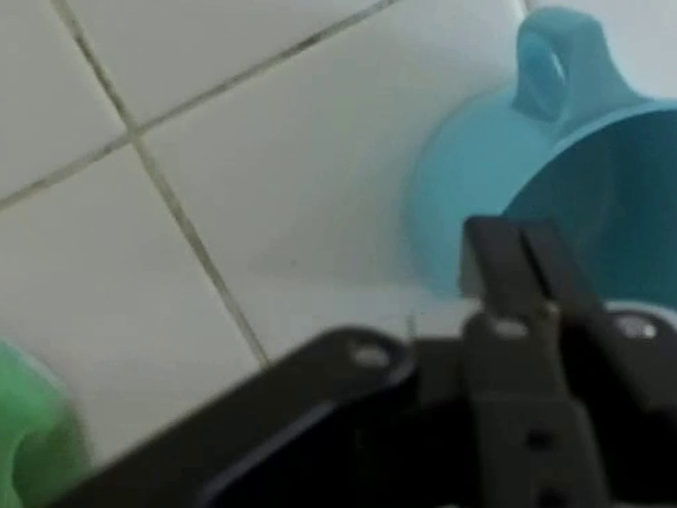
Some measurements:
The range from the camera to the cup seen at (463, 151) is 10.5 in.
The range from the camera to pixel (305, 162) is 10.8 in.
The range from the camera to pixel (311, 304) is 11.6 in.
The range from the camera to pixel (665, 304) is 11.3 in.
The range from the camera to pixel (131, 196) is 10.3 in.
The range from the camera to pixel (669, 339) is 5.0 in.
